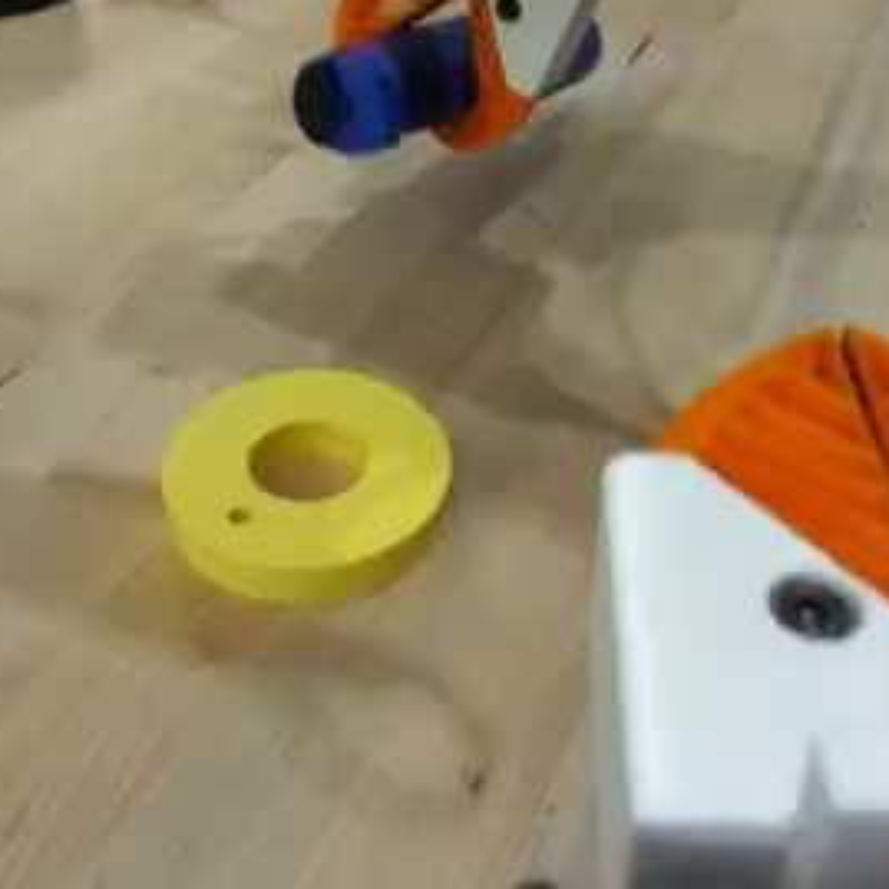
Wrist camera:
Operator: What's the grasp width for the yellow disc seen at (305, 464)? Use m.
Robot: Approx. 0.085 meters.
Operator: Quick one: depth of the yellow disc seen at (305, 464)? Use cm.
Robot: Approx. 39.1 centimeters.
